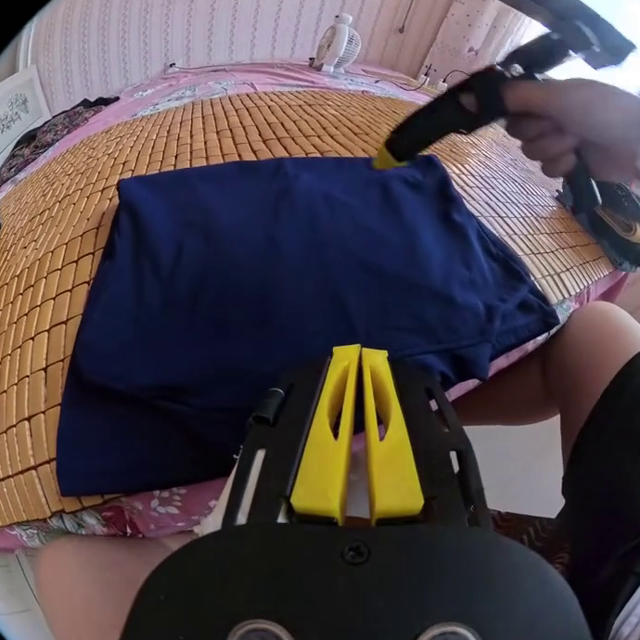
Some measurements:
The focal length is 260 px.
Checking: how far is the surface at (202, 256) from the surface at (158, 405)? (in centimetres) ~16.9 centimetres
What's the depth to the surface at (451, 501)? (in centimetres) ~5.1 centimetres
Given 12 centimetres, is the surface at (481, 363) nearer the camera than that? No
